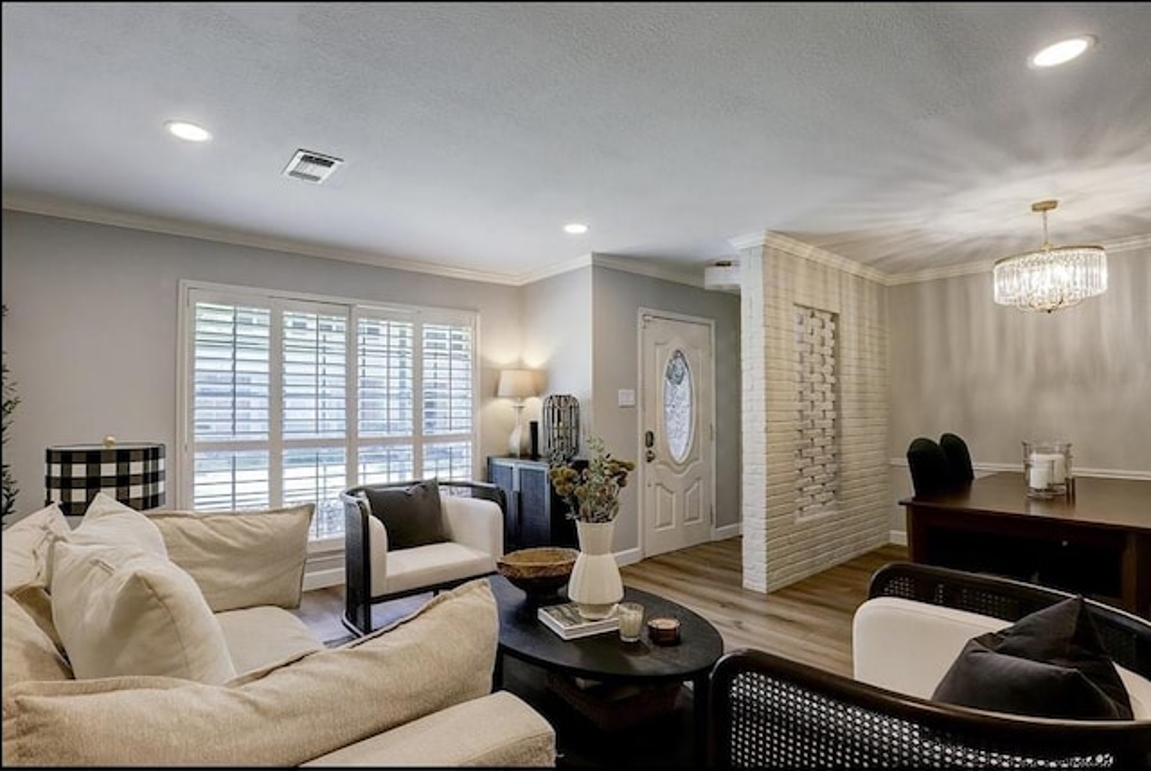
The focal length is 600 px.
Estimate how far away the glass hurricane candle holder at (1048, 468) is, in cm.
308.2
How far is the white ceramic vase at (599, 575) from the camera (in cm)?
212.3
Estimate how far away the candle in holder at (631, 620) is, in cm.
201.7
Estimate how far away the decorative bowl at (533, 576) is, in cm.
238.1
